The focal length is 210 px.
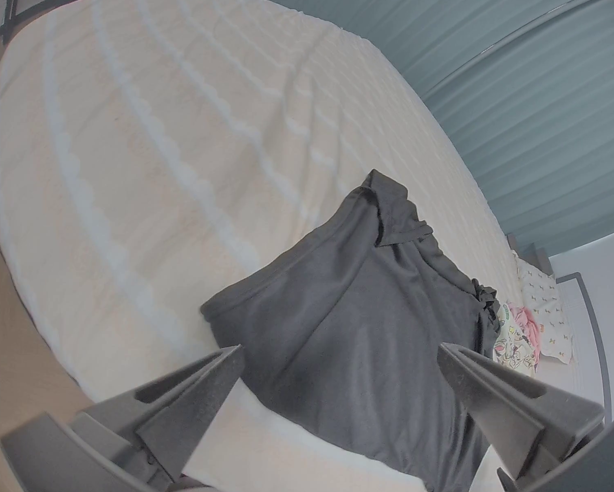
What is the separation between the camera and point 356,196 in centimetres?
24.2

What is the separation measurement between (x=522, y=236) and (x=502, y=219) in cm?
26.7

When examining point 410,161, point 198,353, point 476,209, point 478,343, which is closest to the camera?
point 198,353

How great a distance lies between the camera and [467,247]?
44.9cm

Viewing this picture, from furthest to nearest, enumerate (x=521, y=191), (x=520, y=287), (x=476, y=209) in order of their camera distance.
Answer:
(x=521, y=191), (x=520, y=287), (x=476, y=209)

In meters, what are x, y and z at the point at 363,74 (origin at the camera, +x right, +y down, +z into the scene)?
(0.146, -0.499, 0.493)

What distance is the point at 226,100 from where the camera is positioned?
0.201m

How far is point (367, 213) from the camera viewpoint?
9.29 inches

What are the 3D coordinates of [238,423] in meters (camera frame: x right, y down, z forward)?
(-0.050, 0.117, 0.114)

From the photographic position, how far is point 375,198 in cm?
24.9

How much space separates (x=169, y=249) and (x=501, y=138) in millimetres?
1738

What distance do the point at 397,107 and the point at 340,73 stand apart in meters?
0.248

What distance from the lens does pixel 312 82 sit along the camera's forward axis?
30.7cm

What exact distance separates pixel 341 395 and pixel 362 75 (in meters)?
0.695

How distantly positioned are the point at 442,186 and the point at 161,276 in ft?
2.025

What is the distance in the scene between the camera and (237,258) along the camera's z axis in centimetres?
15.7

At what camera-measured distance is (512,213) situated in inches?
45.43

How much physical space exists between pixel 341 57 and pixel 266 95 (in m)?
0.429

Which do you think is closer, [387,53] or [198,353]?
[198,353]

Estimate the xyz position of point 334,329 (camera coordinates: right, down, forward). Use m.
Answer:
(0.022, 0.071, 0.173)

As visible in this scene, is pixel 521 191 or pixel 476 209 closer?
pixel 476 209

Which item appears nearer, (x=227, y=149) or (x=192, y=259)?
(x=192, y=259)

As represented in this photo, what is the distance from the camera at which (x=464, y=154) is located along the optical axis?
1164mm
